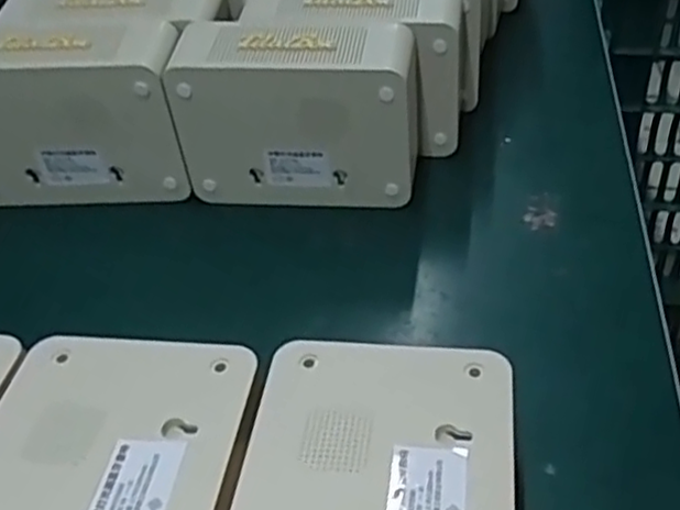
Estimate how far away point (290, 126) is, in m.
0.449
